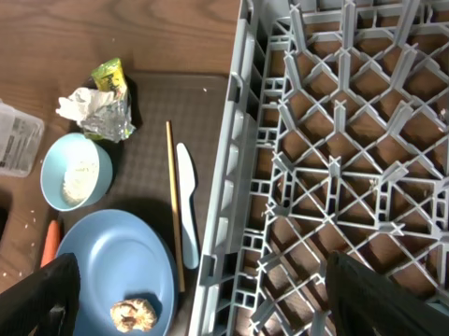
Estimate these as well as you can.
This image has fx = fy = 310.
If the photo were mistakenly rotated 180 degrees and then flipped left-to-right, which side of centre would the light blue cup be on, right or left?
A: left B: right

A

Going by the picture, should the light blue cup be shifted right or left to make it more off-centre?
A: left B: right

A

